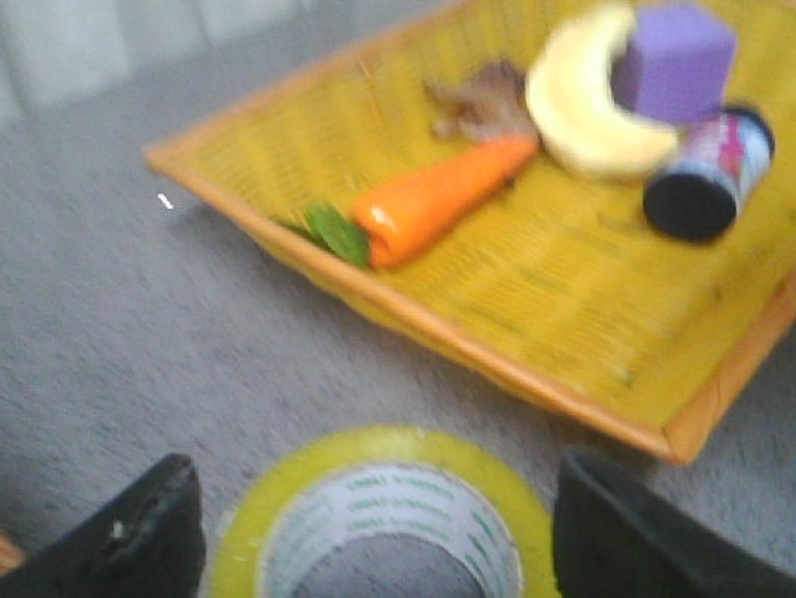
How far left or right should I steer the arm to line up with the small printed bottle? -> right: 6.9 in
does the gripper's pointing line pass within 2 in of the banana -> no
How far must the arm move sideways so the gripper is aligned with the purple block? -> right: 7.5 in
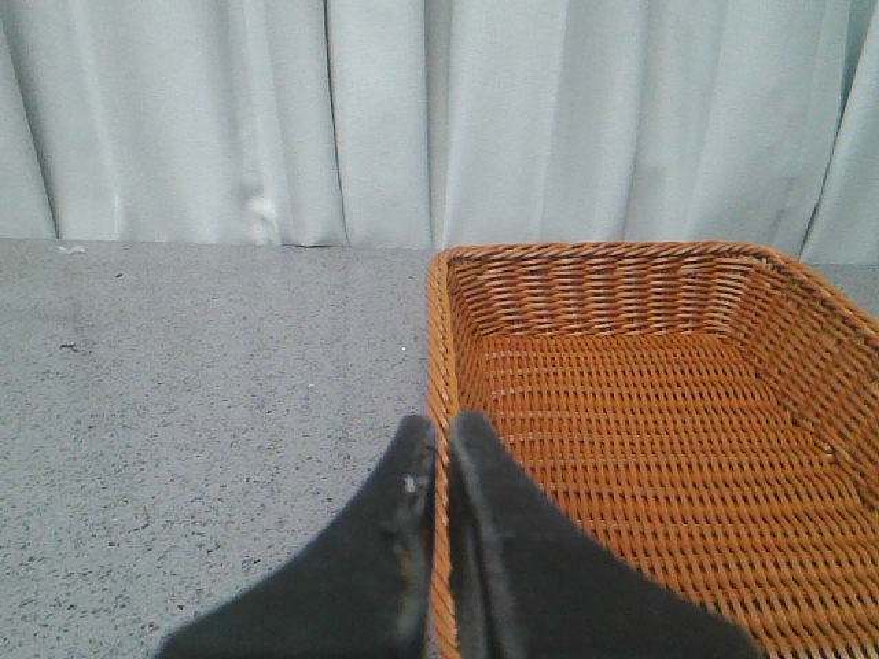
How far left or right should I steer the arm to line up with the brown basket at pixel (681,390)? -> right: 5.8 in
